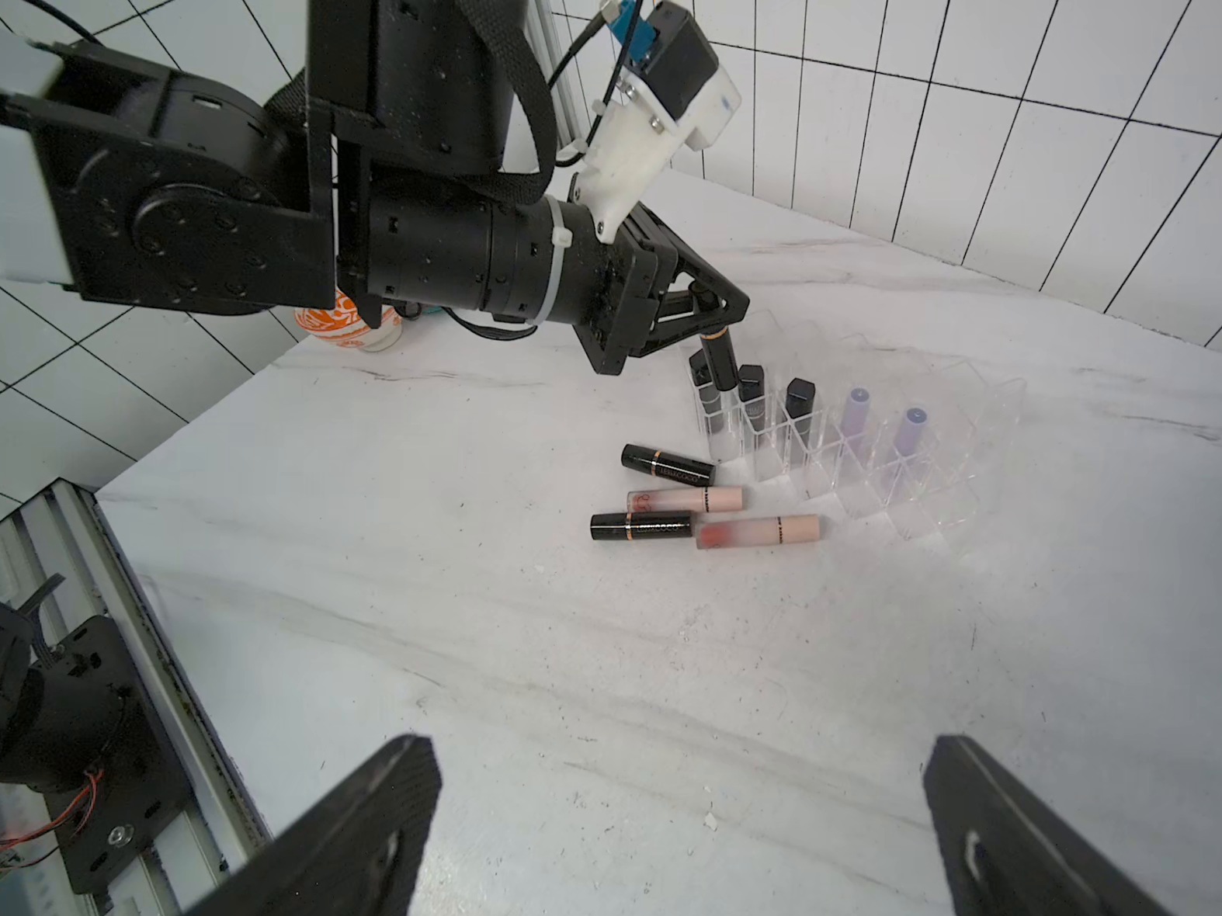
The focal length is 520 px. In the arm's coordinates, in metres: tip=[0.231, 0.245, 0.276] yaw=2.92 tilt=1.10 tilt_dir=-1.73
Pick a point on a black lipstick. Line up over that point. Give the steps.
Black lipstick: pixel (720, 352)
Going straight down, the gripper lands at: (734, 843)
Error right in the picture ≈ 0.007 m (as if seen from straight overhead; perspective puts the point's pixel left of the landing spot)
Error up in the picture ≈ 0.250 m
Picture right, in the arm's axes = (cos(yaw), sin(yaw)) = (cos(2.92), sin(2.92)) = (-0.976, 0.220)
Picture up, in the arm's axes = (-sin(yaw), cos(yaw)) = (-0.220, -0.976)
Move = error right · picture right + error up · picture up = 0.007 · (-0.976, 0.220) + 0.250 · (-0.220, -0.976) = (-0.062, -0.242) m
Goal = tip + move = (0.231, 0.245) + (-0.062, -0.242) = (0.169, 0.003) m
Distance to move = √((-0.062)² + (-0.242)²) = 0.250 m
Already lined up (within 0.02 m)? 0.250 ≥ 0.02, so no
